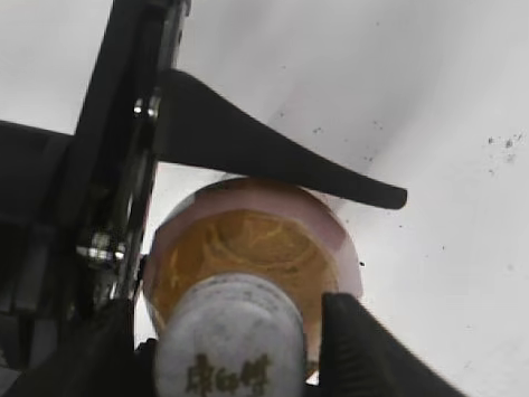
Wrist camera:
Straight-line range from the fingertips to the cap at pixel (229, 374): 2.4 cm.
